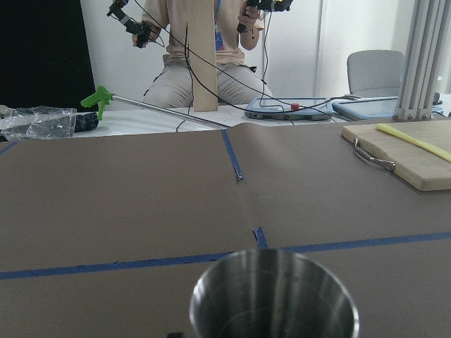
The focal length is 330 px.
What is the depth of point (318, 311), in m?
0.158
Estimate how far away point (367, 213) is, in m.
0.357
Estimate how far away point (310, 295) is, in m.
0.160
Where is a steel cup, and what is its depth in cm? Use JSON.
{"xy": [273, 294], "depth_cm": 17.0}
